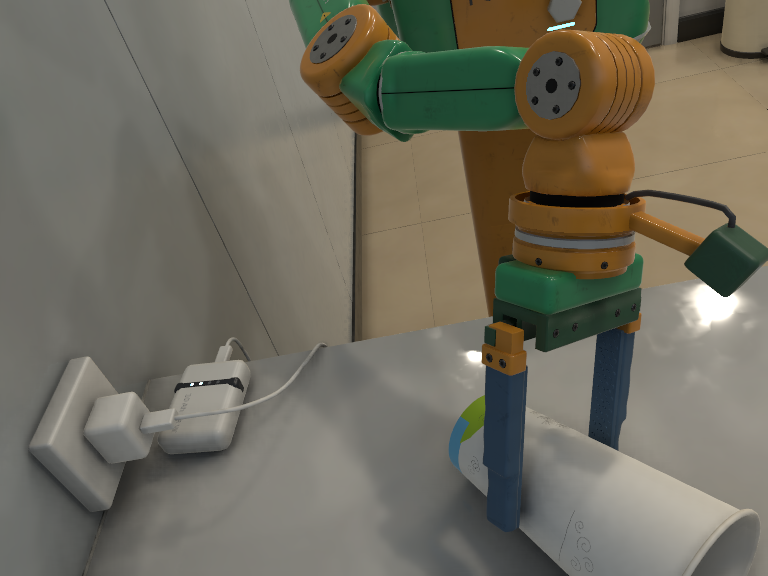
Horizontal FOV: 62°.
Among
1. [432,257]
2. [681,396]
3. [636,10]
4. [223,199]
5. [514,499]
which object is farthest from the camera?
[432,257]

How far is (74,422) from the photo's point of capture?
17.91 inches

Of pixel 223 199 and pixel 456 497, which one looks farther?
pixel 223 199

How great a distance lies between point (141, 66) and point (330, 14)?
0.324m

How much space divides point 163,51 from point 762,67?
92.06 inches

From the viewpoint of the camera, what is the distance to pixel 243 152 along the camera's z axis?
40.66 inches

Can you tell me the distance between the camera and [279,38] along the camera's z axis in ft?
4.832

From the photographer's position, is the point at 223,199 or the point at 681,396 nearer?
the point at 681,396

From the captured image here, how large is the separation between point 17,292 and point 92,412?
0.332 feet

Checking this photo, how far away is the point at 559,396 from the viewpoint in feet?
1.584

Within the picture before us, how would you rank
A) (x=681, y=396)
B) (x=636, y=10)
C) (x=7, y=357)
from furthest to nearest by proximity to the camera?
(x=636, y=10)
(x=681, y=396)
(x=7, y=357)

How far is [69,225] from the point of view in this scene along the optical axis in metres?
0.525

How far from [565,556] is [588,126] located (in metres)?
0.226

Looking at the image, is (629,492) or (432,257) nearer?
(629,492)

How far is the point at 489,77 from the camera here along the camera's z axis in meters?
0.340

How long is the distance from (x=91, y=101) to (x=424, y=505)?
1.546 ft

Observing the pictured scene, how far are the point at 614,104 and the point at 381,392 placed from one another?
304 mm

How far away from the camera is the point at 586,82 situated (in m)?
0.293

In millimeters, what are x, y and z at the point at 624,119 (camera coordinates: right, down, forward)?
(120, -84, 318)

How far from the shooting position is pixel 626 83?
0.303 metres

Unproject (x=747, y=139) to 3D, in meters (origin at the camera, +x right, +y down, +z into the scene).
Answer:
(1.161, -0.474, 2.031)

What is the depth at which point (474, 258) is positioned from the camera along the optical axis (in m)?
1.896

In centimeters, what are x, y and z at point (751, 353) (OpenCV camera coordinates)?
(27.3, 4.9, 47.2)
